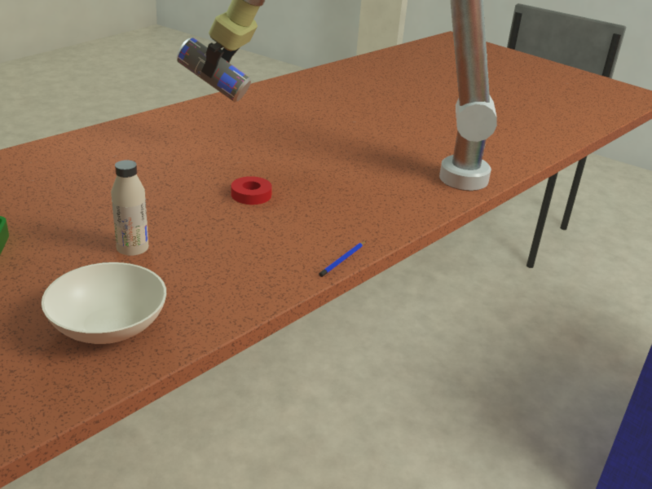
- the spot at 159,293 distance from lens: 38.0 inches
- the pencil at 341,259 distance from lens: 43.9 inches
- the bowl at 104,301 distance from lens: 38.9 inches
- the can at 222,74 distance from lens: 51.7 inches
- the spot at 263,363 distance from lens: 88.0 inches
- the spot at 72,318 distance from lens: 37.4 inches
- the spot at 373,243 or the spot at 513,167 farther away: The spot at 513,167
